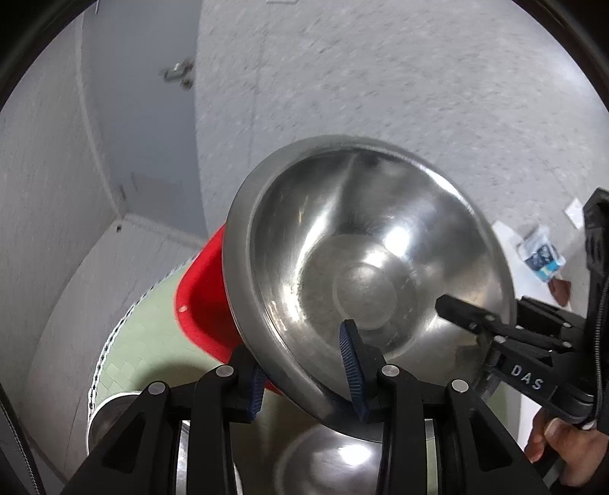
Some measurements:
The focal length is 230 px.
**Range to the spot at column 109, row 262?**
That's 118.3 centimetres.

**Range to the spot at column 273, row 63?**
That's 54.6 centimetres.

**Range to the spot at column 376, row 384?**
That's 7.0 centimetres.

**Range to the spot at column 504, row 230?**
That's 71.5 centimetres.

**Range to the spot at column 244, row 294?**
That's 9.7 centimetres.

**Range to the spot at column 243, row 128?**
That's 76.7 centimetres.

